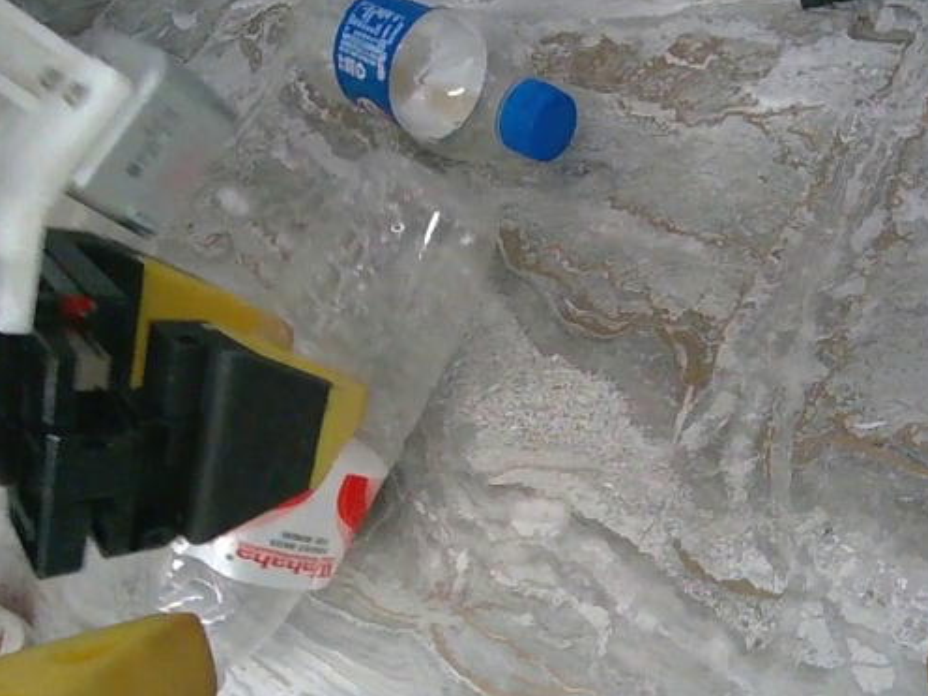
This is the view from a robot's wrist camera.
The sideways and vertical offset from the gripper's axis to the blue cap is 12 millimetres left and 38 millimetres up.
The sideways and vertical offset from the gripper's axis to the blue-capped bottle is 51 millimetres left and 55 millimetres up.
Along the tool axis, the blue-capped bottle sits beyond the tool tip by 263 millimetres.
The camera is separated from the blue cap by 290 millimetres.
